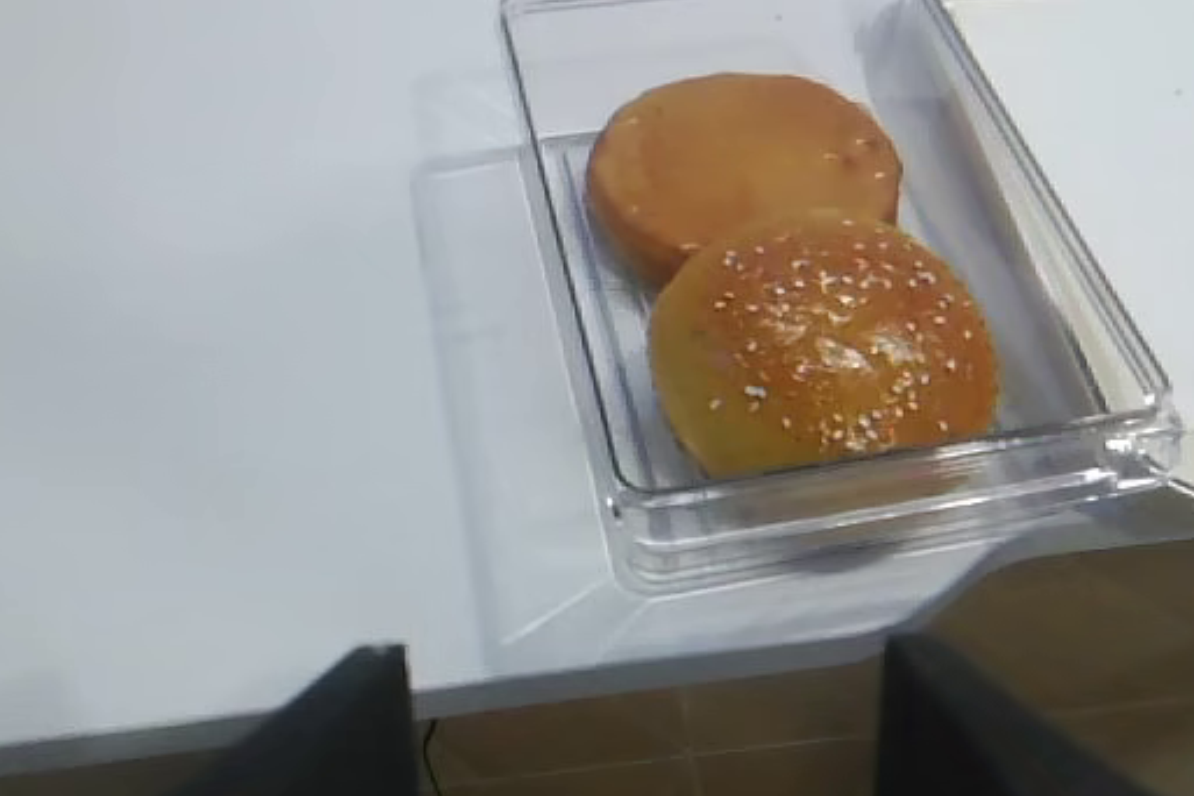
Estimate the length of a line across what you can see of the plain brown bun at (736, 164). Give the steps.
Physical size ≈ 9.6 cm
Endpoints: (589, 203), (879, 127)
Size in pixels = √((879 − 589)² + (203 − 127)²) = 300 px
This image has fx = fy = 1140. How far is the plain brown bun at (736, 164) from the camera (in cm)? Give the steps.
Depth = focal length × physical size ÷ size in pixels = 1140 × 9.6 ÷ 300 = 36.5 cm
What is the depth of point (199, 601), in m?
0.294
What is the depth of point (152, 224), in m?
0.368
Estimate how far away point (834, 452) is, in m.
0.282
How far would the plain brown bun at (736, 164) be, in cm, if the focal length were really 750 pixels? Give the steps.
Depth = focal length × physical size ÷ size in pixels = 750 × 9.6 ÷ 300 = 24.0 cm
